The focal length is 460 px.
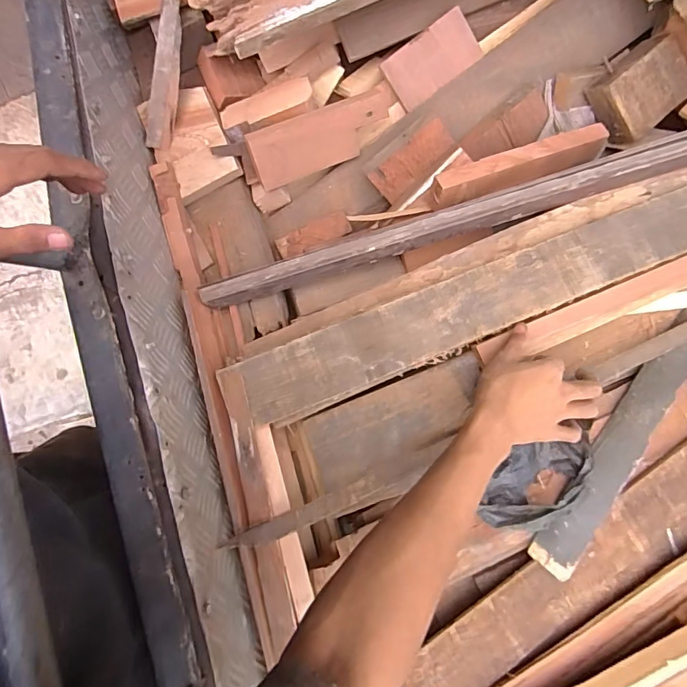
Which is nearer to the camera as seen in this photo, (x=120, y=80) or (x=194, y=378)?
(x=194, y=378)

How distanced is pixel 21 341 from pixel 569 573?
1.65 meters

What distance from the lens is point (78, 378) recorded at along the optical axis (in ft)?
4.91

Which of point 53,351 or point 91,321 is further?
point 53,351

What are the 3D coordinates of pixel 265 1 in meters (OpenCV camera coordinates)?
(-0.091, -0.402, 0.501)

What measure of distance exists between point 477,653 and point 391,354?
12.59 inches

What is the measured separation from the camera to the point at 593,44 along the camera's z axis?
588 millimetres

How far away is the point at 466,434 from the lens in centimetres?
43.1

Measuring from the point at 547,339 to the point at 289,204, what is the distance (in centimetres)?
40.0

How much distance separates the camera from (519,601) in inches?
20.20

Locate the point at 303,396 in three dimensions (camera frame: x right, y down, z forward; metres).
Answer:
(-0.043, 0.055, 0.524)

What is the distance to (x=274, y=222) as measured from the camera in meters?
0.69

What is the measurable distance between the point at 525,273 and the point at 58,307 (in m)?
1.53

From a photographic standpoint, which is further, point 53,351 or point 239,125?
point 53,351

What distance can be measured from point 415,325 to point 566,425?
187 millimetres

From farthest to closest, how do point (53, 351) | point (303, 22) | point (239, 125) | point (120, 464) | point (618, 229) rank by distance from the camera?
1. point (53, 351)
2. point (239, 125)
3. point (618, 229)
4. point (303, 22)
5. point (120, 464)

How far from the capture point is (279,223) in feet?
2.25

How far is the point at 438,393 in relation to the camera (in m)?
0.54

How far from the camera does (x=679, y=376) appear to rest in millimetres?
543

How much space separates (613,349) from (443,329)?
23.3cm

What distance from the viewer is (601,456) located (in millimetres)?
532

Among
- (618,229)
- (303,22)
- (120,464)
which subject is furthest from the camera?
(618,229)

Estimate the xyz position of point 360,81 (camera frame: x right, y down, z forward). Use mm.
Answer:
(25, -387, 639)
